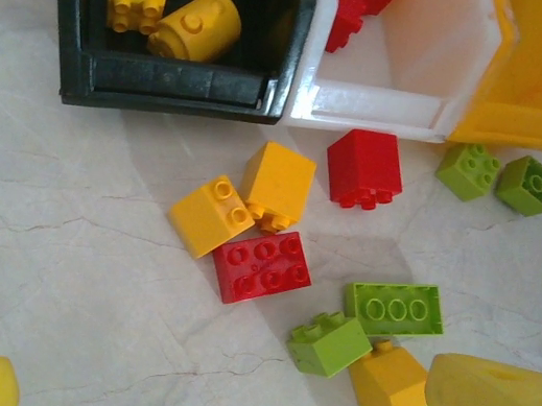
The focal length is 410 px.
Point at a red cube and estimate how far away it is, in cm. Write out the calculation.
Location: (364, 166)
Endpoints: (360, 130), (368, 210)
Size in the image = sqrt((368 - 360)^2 + (210 - 130)^2) = 80 px
Physical size ≈ 5.1 cm
Distance from the camera = focal length * physical size / size in the image = 410 * 5.1 / 80 = 26.1 cm
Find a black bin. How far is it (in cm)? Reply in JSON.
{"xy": [171, 74], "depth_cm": 21.1}
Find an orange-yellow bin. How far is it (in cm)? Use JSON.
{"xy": [525, 86], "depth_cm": 33.1}
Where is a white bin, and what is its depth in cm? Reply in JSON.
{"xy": [410, 96], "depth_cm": 25.1}
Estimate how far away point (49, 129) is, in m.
0.226
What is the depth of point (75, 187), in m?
0.223
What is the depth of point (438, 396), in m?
0.089
